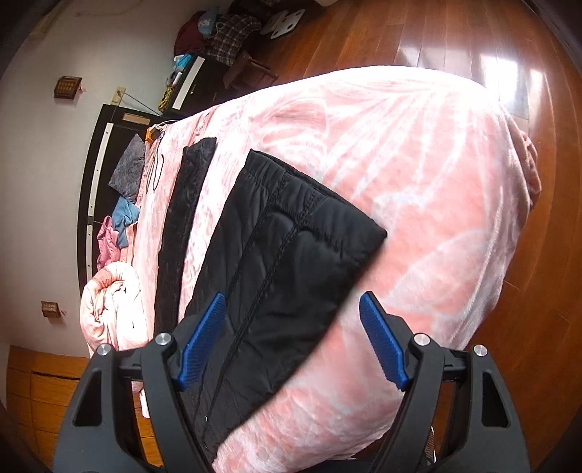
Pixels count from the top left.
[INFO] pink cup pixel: no pink cup visible
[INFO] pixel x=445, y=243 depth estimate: 107 millimeters
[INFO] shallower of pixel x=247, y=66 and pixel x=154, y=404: pixel x=154, y=404
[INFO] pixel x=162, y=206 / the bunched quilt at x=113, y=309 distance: 674 millimeters
